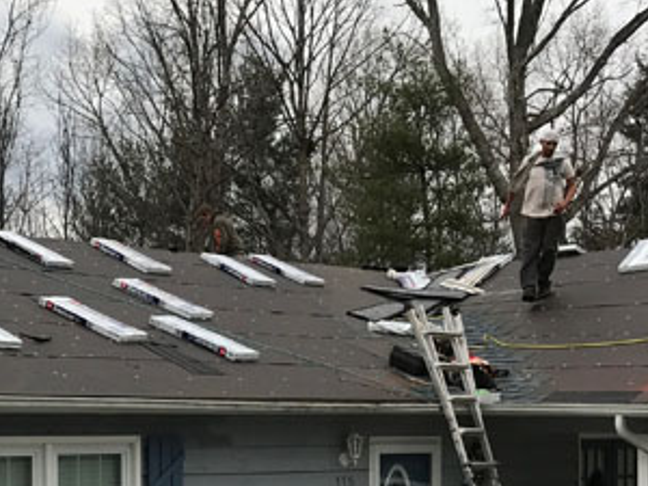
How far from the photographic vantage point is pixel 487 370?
10980 millimetres

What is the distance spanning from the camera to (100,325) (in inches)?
376

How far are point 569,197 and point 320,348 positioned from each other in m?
2.75

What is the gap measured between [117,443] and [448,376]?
3.10 meters

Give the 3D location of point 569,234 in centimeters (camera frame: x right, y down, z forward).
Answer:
(535, -18, 3210)

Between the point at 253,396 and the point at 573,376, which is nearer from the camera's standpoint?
the point at 253,396

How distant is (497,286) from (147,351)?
5.47 metres

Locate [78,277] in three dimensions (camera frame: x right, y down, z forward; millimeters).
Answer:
(-1953, 275, 11080)

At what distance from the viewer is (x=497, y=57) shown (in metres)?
31.0

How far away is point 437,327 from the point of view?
36.5ft

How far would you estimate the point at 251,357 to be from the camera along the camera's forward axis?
10.00 m

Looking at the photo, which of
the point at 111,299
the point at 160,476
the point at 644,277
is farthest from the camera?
the point at 644,277

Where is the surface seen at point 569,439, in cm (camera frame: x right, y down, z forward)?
(207, 168, 1238)

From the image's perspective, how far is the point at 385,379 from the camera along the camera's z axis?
35.4ft

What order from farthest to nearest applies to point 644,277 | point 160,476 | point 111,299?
1. point 644,277
2. point 111,299
3. point 160,476

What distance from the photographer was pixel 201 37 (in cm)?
2738

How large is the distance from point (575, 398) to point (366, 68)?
19.0 meters

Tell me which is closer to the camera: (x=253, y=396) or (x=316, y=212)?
(x=253, y=396)

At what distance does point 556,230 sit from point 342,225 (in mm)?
16794

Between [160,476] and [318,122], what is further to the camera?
[318,122]

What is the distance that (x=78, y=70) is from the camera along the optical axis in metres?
29.2

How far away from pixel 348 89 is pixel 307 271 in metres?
15.7

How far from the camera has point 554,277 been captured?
13.8 meters
